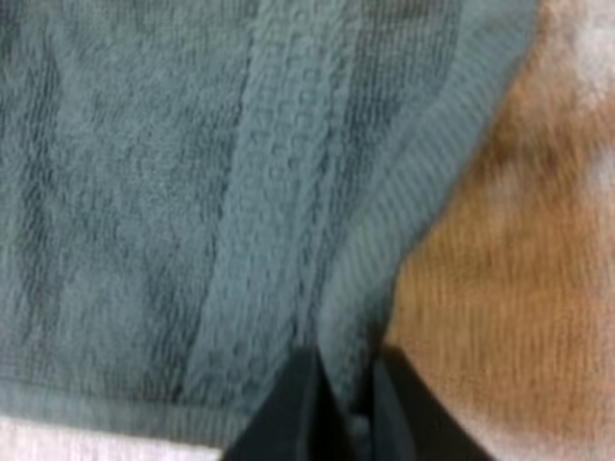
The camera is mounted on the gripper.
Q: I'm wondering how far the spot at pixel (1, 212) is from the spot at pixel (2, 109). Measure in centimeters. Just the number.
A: 2.8
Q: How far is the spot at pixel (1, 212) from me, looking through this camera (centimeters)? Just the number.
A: 15.9
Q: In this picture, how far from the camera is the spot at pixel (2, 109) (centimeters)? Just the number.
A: 16.0
